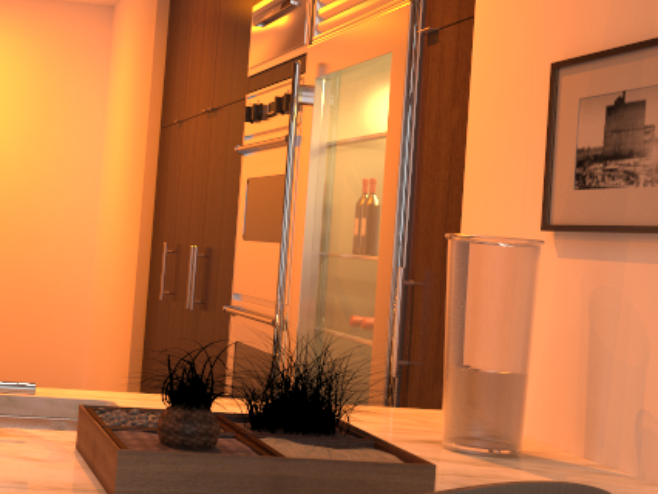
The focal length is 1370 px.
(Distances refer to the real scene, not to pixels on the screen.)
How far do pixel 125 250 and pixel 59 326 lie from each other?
133 cm

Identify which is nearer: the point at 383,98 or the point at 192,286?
the point at 383,98

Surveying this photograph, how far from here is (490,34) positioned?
280 cm

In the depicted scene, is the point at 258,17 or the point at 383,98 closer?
the point at 383,98

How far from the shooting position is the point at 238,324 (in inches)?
188

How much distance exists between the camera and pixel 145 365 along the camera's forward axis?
6516mm

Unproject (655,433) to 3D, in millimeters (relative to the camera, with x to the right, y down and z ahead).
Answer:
(481, 274, 2134)

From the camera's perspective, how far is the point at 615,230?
7.35 ft

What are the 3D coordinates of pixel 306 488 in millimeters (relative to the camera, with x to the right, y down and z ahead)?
(-28, 283, 1638)

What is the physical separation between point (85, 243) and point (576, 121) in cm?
605

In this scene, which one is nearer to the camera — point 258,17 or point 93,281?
point 258,17

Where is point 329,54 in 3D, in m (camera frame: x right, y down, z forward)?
(0.00, -0.55, 3.90)

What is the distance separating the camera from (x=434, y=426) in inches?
101

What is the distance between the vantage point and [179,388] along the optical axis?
1.68 m

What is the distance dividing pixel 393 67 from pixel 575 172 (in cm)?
108

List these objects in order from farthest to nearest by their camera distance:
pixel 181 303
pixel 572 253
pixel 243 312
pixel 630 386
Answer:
1. pixel 181 303
2. pixel 243 312
3. pixel 572 253
4. pixel 630 386

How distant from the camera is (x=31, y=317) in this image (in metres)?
8.05

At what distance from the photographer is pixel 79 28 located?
8094mm

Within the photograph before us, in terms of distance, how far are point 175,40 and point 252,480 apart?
4.98 metres

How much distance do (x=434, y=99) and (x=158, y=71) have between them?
3.66m

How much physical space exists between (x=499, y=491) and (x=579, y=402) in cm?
126

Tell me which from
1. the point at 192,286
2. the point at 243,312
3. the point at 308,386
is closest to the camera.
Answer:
the point at 308,386

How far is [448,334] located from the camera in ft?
7.48
